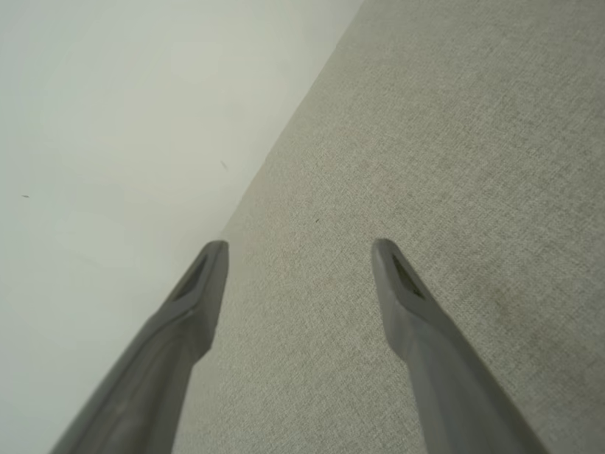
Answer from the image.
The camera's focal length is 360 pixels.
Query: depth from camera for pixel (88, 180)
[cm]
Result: 54.1
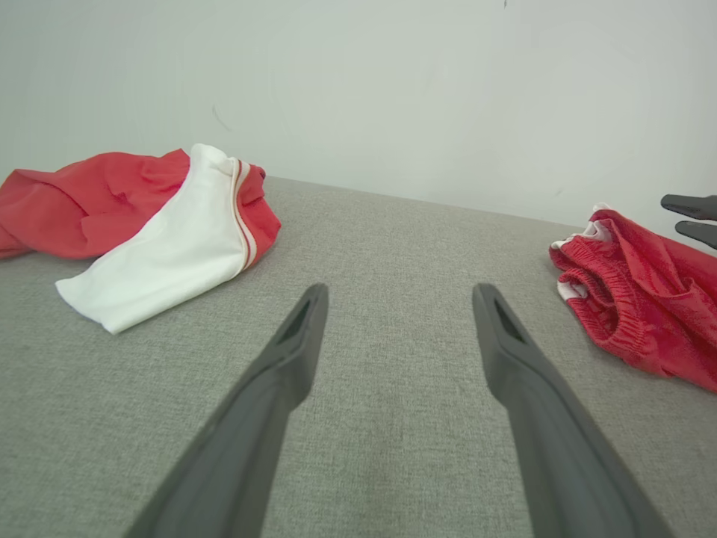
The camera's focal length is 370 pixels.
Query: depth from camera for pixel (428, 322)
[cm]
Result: 23.4
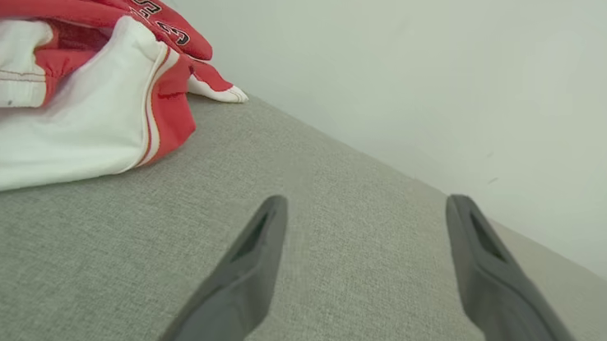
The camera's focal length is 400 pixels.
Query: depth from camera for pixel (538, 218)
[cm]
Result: 62.8
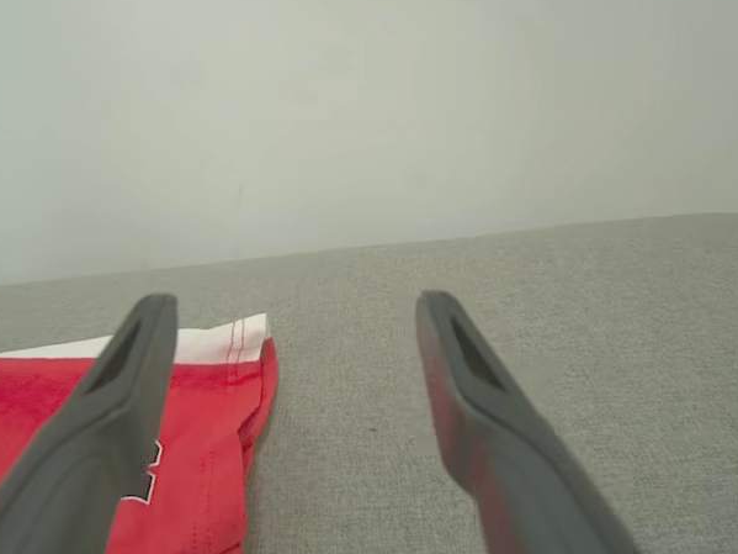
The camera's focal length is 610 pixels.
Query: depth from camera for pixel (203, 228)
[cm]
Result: 59.5
